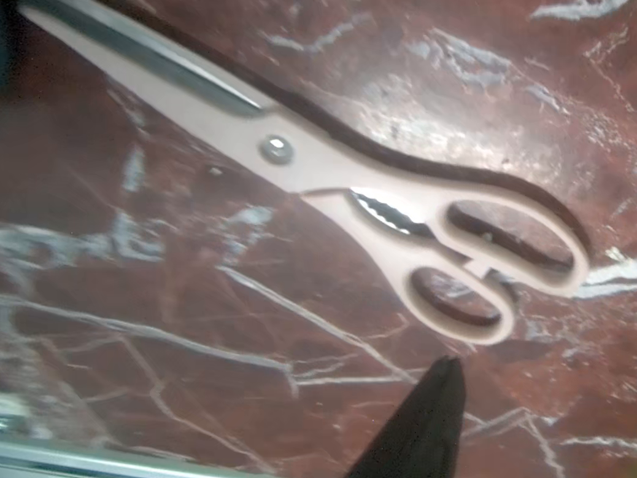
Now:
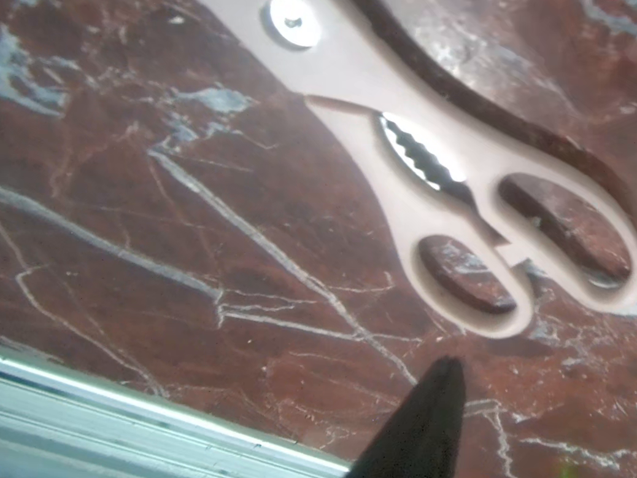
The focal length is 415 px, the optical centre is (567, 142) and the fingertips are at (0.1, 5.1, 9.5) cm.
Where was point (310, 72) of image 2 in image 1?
[298, 176]
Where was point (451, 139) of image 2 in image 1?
[401, 192]
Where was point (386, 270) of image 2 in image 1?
[397, 311]
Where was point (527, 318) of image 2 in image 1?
[512, 320]
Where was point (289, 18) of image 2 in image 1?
[275, 145]
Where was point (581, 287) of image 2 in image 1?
[540, 280]
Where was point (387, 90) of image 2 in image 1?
[349, 172]
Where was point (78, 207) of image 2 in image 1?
[183, 323]
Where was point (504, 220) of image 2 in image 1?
[460, 242]
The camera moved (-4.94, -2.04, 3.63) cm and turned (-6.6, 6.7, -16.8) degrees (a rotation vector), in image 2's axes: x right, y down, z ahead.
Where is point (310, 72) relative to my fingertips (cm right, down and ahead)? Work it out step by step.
Match in image 1: (298, 176)
Lens distortion: small
With the camera's turn undone = (298, 176) rotated by (6.6, -6.7, 16.8) degrees = (230, 35)
Shift in x = 230 − 310 = -80 px
Pixels from centre = 230 − 567 = -337 px
Depth = (focal length × move right − pixels from centre × move ahead) / shift = (415 × (-4.94) − (-337) × 3.63) / (-80) = (-2050.1 − (-1223.31)) / (-80) = -826.79 / (-80) = 10.3 cm
Right of the camera ≈ -6.3 cm
Down from the camera ≈ -1.6 cm
Offset = (right, down, depth) − fingertips = (-6.3, -1.6, 10.3) − (0.1, 5.1, 9.5) = (-6.4, -6.7, 0.8) cm
If I closed now, would that point be between the fingertips? no
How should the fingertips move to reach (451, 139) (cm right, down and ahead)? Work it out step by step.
Match in image 1: (401, 192)
Lens distortion: small
With the camera's turn undone = (401, 192) rotated by (6.6, -6.7, 16.8) degrees = (342, 86)
Shift in x = 342 − 451 = -109 px
Pixels from centre = 342 − 567 = -225 px
Depth = (focal length × move right − pixels from centre × move ahead) / shift = (415 × (-4.94) − (-225) × 3.63) / (-109) = (-2050.1 − (-816.75)) / (-109) = -1233.35 / (-109) = 11.3 cm
Right of the camera = (x − centre x) × depth / focal length = (451 − 567) × 11.3 / 415 = -3.2 cm
Down from the camera = (y − centre y) × depth / focal length = (139 − 142) × 11.3 / 415 = -0.1 cm
Offset = (right, down, depth) − fingertips = (-3.2, -0.1, 11.3) − (0.1, 5.1, 9.5) = (-3.3, -5.2, 1.8) cm
If I closed now, would that point be between the fingertips? no
